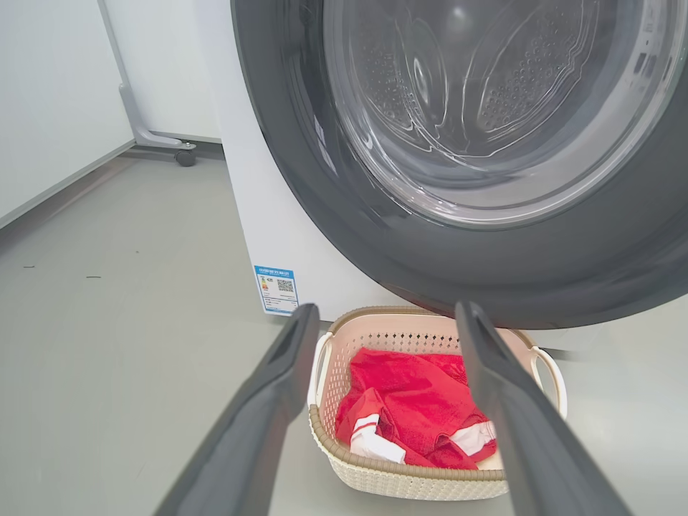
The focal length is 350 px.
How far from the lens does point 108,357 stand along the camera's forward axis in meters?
0.510

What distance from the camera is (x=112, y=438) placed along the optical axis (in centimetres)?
43.1

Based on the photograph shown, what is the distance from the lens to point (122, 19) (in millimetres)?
864

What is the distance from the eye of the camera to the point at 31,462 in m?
0.398

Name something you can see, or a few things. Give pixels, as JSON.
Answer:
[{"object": "cream basket", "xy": [410, 484]}, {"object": "washing machine", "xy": [267, 214]}]

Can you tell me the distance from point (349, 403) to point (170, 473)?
219mm

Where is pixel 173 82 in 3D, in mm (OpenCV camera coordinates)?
(-427, -444, 940)

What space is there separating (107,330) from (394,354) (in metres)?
0.424

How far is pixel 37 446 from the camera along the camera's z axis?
1.348 feet

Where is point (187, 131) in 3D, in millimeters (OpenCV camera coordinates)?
(-428, -350, 1024)

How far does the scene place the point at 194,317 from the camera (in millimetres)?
581

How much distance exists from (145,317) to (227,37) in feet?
1.405

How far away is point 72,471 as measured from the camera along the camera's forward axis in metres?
0.397

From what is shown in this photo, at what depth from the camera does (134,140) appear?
41.44 inches
